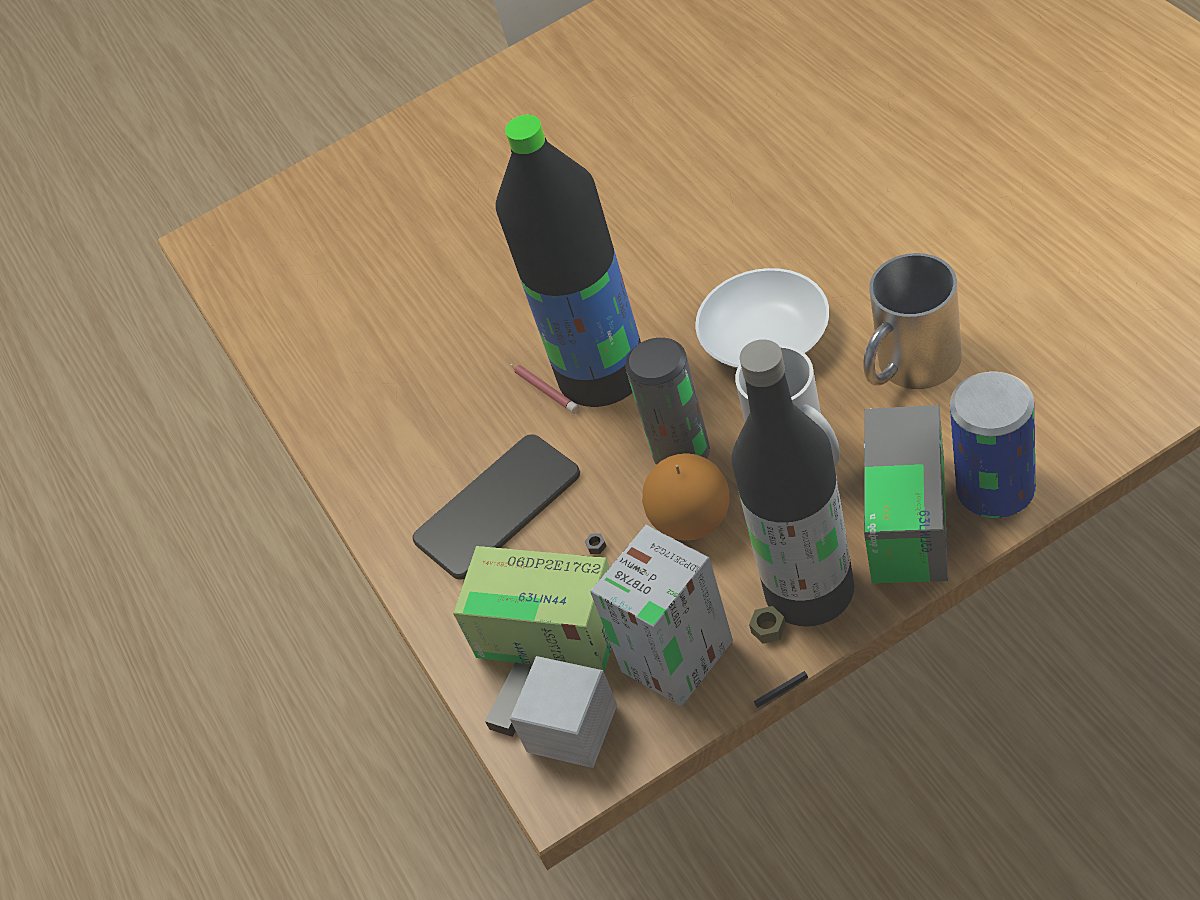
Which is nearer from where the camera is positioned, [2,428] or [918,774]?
[918,774]

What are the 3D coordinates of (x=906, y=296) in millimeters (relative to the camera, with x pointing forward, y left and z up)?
(1531, -279, 140)

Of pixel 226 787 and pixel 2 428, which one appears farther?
pixel 2 428

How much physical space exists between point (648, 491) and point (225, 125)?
7.557 feet

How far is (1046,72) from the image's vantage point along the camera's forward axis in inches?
68.52

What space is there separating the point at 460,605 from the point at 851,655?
0.323 meters

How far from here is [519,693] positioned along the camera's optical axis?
1.397 m

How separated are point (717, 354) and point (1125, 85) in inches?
20.59

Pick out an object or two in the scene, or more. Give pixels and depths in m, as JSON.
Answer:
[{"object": "box", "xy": [533, 607], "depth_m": 1.375}, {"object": "mug", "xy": [914, 337], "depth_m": 1.468}]

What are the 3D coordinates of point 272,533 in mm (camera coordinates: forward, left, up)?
(2774, 540, -138)

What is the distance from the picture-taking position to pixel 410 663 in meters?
2.557

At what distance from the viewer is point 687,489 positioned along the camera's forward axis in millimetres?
1423

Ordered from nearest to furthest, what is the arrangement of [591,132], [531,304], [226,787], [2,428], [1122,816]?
1. [531,304]
2. [591,132]
3. [1122,816]
4. [226,787]
5. [2,428]

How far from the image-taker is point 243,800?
2.471 metres

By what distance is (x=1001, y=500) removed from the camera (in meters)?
1.395

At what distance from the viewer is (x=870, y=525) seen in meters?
1.352

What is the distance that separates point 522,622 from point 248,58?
2.533 m

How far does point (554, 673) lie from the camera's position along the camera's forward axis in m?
1.348
